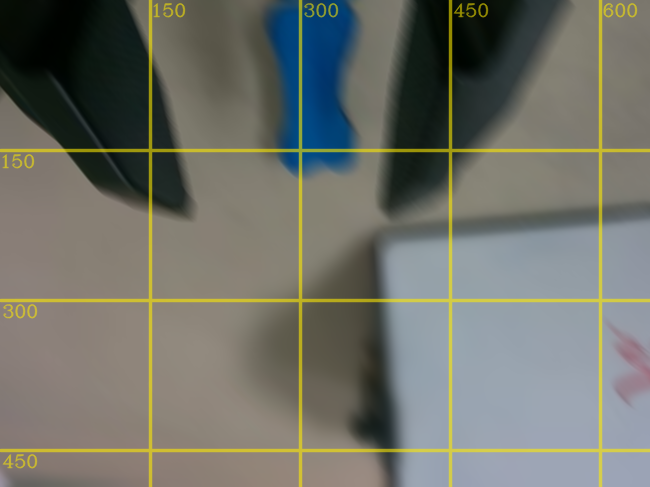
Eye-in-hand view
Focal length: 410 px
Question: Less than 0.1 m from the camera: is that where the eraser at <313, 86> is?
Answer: no

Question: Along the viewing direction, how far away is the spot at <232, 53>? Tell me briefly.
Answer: Somewhere near 0.172 m.

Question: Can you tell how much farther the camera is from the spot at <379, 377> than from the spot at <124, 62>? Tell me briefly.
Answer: The spot at <379, 377> sits 0.147 m further back.

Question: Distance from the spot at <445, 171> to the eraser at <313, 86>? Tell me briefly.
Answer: Looks like 0.113 m.

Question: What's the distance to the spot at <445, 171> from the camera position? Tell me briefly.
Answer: 0.072 m or so.

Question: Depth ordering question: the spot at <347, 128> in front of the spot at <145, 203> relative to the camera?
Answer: no

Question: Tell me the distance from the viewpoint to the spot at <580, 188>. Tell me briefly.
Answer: 0.213 m or so.

